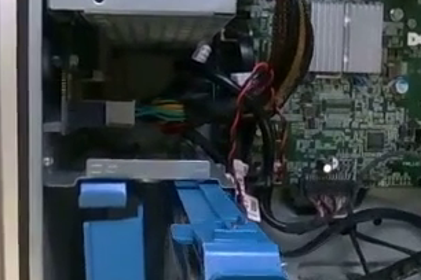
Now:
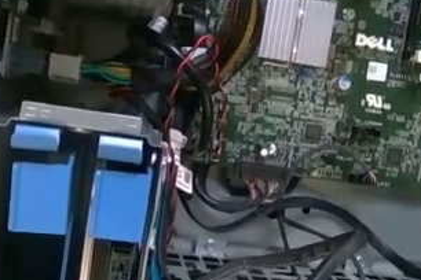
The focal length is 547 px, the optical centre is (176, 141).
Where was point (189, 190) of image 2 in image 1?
[257, 218]
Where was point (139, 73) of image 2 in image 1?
[191, 107]
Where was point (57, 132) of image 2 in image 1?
[123, 186]
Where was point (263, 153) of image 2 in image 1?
[326, 168]
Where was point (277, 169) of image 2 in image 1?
[342, 183]
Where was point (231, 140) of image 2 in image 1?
[292, 160]
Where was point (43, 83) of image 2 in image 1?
[98, 131]
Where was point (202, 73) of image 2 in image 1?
[258, 99]
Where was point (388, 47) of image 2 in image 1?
out of view
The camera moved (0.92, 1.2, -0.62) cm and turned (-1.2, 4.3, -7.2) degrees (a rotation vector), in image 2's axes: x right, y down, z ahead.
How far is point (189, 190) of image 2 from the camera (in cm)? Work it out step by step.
In image 1: (257, 218)
Lens distortion: small
Without the rotation = (257, 218) rotated by (1.2, -4.3, 7.2) degrees = (206, 213)
Parallax in y = 213 - 190 = 23 px
Pixels from centre = 213 - 141 = 72 px
Depth = (focal length * move down - pixels from centre * move ahead) / parallax = (547 * 1.2 - 72 * (-0.62)) / 23 = (656.4 - (-44.64)) / 23 = 701.04 / 23 = 30.5 cm
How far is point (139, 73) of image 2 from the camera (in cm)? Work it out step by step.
In image 1: (191, 107)
Lens distortion: small
Without the rotation = (191, 107) rotated by (1.2, -4.3, 7.2) degrees = (155, 95)
Parallax in y = 95 - 73 = 22 px
Pixels from centre = 95 - 141 = -46 px
Depth = (focal length * move down - pixels from centre * move ahead) / parallax = (547 * 1.2 - (-46) * (-0.62)) / 22 = (656.4 - 28.52) / 22 = 627.88 / 22 = 28.5 cm
